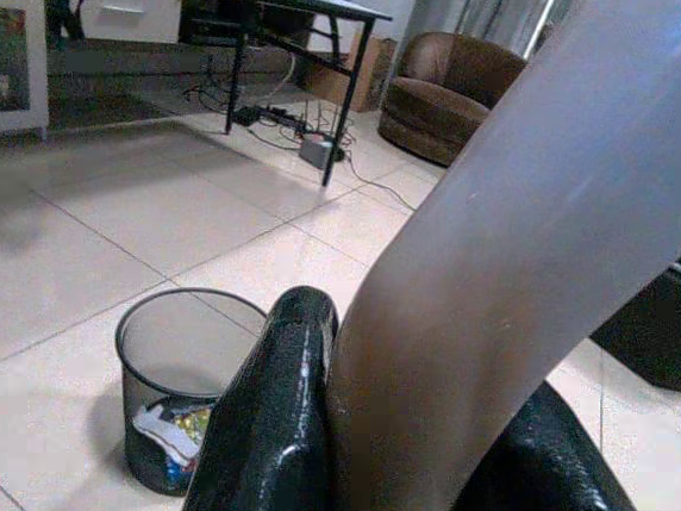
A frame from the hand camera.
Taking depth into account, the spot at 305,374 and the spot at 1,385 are 90.9 cm apart.
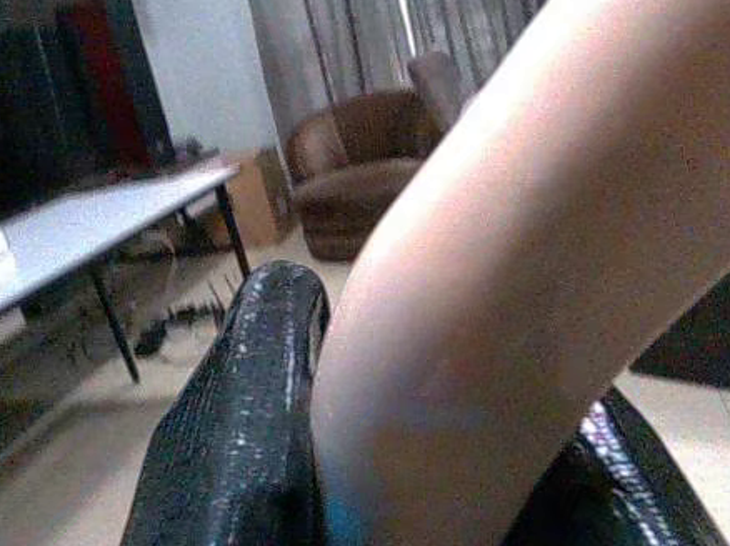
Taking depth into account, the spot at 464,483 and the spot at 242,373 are 2.3 cm apart.
